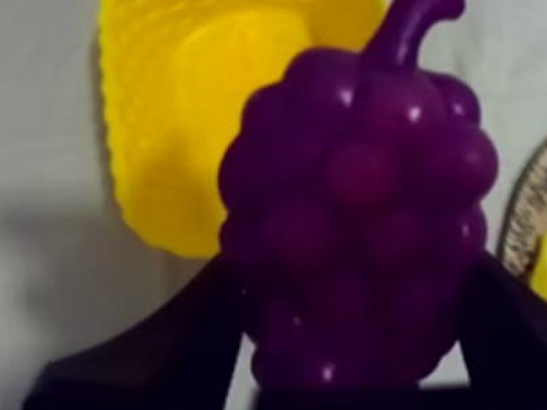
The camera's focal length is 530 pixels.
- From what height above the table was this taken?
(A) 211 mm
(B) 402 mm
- B
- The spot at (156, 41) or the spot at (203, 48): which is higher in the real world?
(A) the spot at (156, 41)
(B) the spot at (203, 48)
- A
